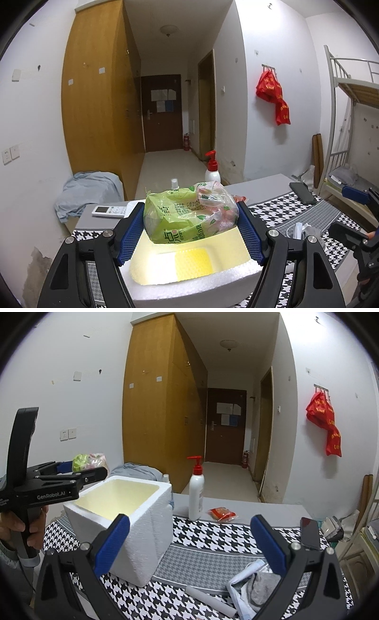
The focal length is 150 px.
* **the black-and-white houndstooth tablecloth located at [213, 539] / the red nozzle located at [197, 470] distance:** 201 millimetres
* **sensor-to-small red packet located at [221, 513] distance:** 444 millimetres
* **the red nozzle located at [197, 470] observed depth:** 413 millimetres
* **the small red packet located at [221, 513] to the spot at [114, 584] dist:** 368 millimetres
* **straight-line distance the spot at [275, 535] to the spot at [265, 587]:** 214 millimetres
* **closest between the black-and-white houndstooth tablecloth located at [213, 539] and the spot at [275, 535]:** the spot at [275, 535]
